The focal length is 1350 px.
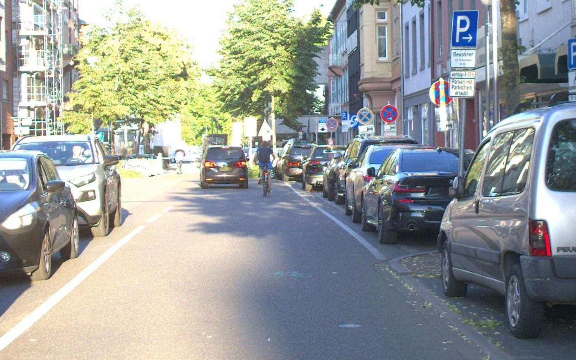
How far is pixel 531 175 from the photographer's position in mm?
10169

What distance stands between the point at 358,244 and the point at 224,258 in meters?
3.30

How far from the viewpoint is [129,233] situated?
22573 mm

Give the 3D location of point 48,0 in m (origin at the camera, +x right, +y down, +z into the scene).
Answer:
(-13.76, -10.22, 77.59)

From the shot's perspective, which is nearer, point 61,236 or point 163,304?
point 163,304

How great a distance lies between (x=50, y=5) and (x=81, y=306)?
226ft

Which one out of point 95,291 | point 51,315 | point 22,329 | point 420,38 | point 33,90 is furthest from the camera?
point 33,90

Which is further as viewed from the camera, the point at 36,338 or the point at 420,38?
the point at 420,38

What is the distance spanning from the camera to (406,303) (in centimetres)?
1304

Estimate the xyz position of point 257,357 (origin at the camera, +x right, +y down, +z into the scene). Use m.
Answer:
(-0.22, 1.27, 9.76)

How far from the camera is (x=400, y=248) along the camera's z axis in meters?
19.7

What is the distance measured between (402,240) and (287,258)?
259 centimetres

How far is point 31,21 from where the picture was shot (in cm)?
7782

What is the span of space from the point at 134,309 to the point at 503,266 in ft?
11.5

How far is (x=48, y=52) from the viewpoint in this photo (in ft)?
254

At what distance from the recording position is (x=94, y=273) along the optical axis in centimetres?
1579

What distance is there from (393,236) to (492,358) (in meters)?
10.0

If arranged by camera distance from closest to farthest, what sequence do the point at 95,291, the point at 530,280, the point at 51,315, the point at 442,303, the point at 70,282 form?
the point at 530,280 → the point at 51,315 → the point at 442,303 → the point at 95,291 → the point at 70,282

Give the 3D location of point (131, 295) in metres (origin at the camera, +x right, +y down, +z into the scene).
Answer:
(-1.56, 1.15, 13.53)

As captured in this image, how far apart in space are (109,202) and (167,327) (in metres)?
9.82

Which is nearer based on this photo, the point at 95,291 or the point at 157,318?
the point at 157,318

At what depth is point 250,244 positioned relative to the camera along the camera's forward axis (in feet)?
65.4

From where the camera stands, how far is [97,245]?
19.7 metres
